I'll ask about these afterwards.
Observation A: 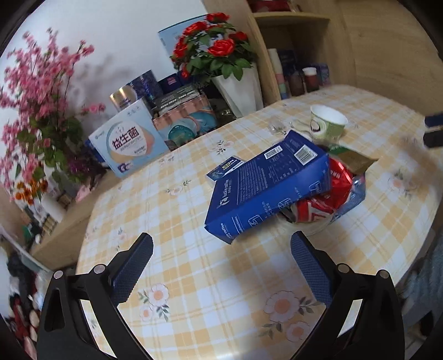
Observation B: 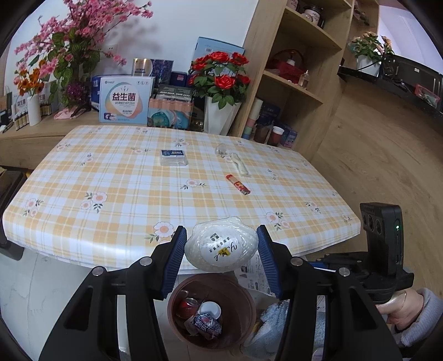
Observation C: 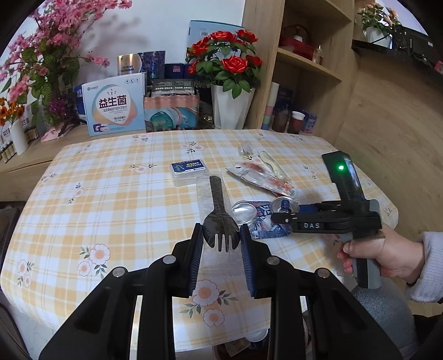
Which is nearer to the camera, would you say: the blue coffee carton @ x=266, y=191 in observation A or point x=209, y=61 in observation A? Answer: blue coffee carton @ x=266, y=191 in observation A
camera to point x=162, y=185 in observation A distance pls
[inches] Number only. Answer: 16
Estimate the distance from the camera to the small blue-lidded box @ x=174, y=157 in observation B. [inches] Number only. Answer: 19
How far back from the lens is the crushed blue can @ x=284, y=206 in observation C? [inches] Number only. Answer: 12
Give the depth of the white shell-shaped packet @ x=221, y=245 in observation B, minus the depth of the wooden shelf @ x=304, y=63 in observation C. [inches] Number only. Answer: -16
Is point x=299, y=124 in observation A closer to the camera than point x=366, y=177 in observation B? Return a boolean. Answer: True
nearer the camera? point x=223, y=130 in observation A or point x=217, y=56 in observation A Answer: point x=217, y=56 in observation A
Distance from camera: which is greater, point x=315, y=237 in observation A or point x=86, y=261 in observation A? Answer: point x=86, y=261 in observation A
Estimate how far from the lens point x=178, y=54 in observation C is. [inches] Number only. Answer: 26
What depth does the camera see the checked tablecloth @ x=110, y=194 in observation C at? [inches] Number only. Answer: 12
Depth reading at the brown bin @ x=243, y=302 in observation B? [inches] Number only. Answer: 18
